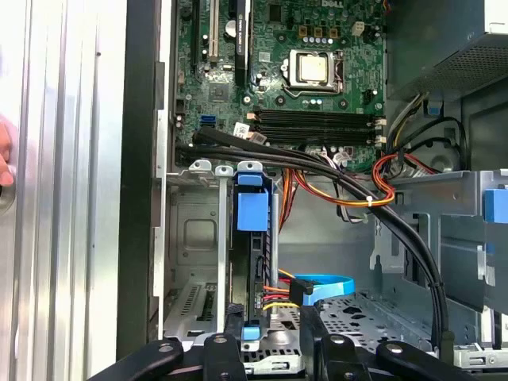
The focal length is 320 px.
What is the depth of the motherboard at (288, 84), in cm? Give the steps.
Real size ≈ 24.4 cm
Opposite edges: (177, 84), (384, 85)
Apparent size = sqrt((384 - 177)^2 + (85 - 84)^2) = 207 px
Distance = focal length * real size / apparent size = 320 * 24.4 / 207 = 37.7 cm
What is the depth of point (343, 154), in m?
0.353
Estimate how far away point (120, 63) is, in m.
0.368
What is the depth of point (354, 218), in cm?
34.2
